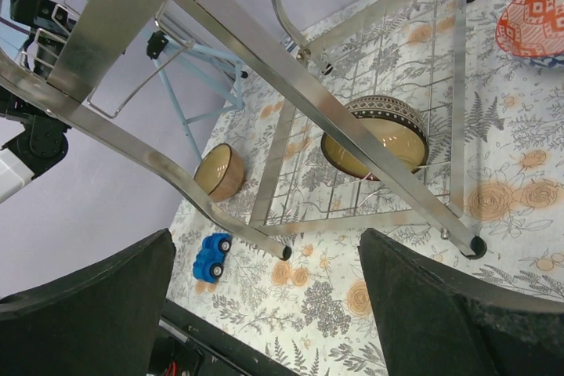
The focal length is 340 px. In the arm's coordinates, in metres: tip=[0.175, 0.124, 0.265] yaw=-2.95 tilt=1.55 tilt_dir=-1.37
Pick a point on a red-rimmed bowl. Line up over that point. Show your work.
Red-rimmed bowl: at (547, 27)
Going straight down, the gripper lands at: (484, 343)
Gap right in the picture ≈ 0.178 m
Gap up in the picture ≈ 0.282 m
Picture right, in the arm's axes = (cos(yaw), sin(yaw)) = (cos(-2.95), sin(-2.95)) = (-0.982, -0.190)
Picture up, in the arm's axes = (-sin(yaw), cos(yaw)) = (0.190, -0.982)
Move = gap right × picture right + gap up × picture up = 0.178 × (-0.982, -0.190) + 0.282 × (0.190, -0.982) = (-0.121, -0.311) m
Goal = tip + move = (0.175, 0.124) + (-0.121, -0.311) = (0.054, -0.187) m
Length of the move = √((-0.121)² + (-0.311)²) = 0.334 m
Lined up to begin with (within 0.02 m)? 0.334 ≥ 0.02, so no
